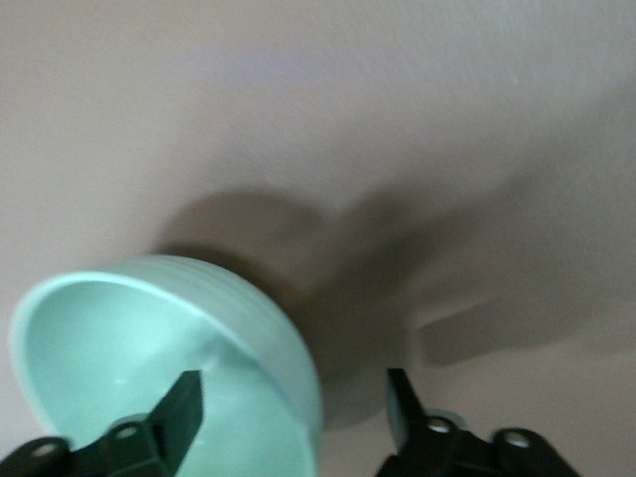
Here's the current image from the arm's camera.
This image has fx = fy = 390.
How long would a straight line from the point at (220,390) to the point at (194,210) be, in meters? 0.092 meters
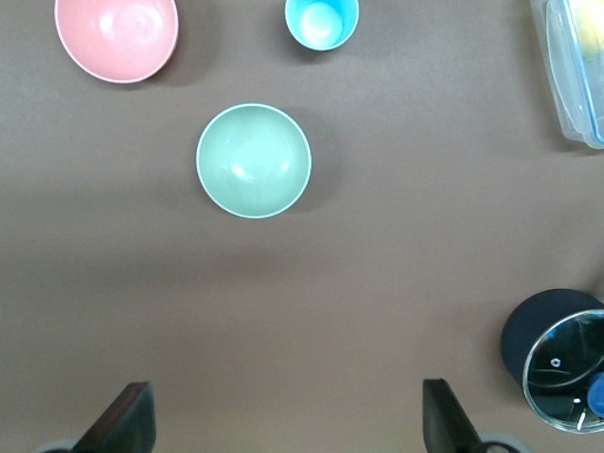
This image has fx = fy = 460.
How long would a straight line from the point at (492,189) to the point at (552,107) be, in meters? 0.126 meters
